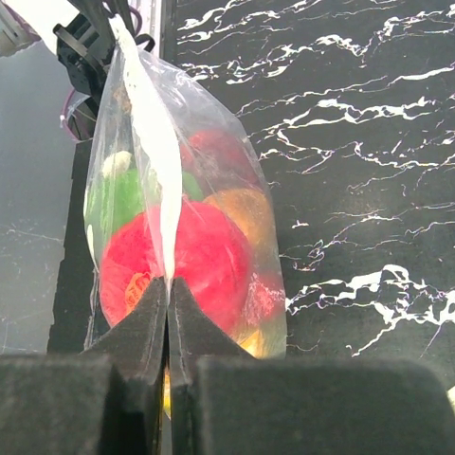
### In the photo, does the red fruit at <212, 248> sit to the right or to the left of the fingertips?
right

### Judging by the photo, are the gripper fingertips left of the bag at <215, 210> or right of it?
left

